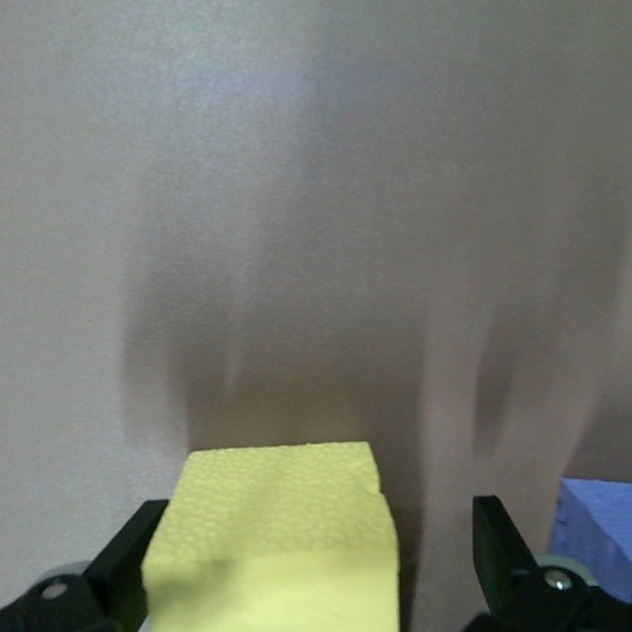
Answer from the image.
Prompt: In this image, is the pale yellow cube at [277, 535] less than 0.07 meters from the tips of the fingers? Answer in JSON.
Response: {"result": true}

